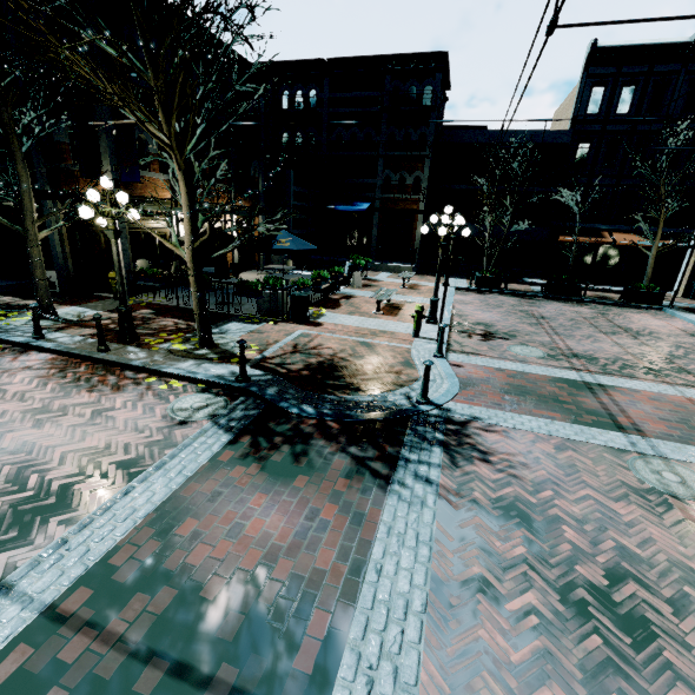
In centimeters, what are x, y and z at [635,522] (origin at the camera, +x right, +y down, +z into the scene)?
(354, 216, 470)

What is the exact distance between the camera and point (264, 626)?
3.12m

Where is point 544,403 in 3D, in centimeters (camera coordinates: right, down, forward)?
(400, 114, 776)

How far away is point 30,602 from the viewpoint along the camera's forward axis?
10.3 ft

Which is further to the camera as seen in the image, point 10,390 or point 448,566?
point 10,390

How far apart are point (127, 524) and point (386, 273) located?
71.7 ft

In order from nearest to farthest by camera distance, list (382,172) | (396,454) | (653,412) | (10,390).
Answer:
(396,454) < (10,390) < (653,412) < (382,172)

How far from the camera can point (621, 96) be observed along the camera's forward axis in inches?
940

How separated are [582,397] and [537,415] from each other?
1700mm

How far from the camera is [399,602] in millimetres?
3432

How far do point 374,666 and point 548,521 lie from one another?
282cm

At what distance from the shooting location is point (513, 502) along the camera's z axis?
16.0ft

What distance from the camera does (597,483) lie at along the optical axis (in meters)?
5.38

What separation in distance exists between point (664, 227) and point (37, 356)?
3277 cm

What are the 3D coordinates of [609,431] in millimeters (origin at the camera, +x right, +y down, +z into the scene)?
(4658, 1506, 6830)

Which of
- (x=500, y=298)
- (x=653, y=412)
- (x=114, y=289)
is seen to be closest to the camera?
(x=653, y=412)

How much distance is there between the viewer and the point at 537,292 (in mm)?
20685

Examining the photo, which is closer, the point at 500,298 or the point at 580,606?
the point at 580,606

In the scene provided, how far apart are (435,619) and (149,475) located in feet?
12.4

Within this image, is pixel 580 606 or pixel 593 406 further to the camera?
pixel 593 406

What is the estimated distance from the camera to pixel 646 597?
146 inches

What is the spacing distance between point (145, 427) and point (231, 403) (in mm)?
1465

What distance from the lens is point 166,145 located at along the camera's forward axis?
23.0ft
